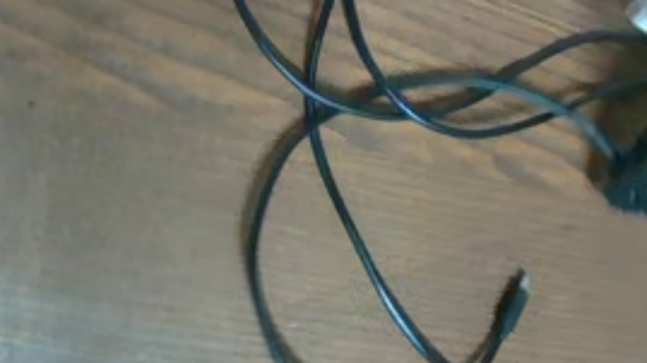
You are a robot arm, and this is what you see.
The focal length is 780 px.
Question: Distance of point (x=436, y=258) from the lens? A rough figure will do.
Answer: about 37 cm

Question: Estimate the distance between the camera and point (x=640, y=356). A rough figure will do.
Answer: about 41 cm

Question: Is it point (x=104, y=210) or point (x=417, y=275) that's closer to the camera?
Answer: point (x=104, y=210)

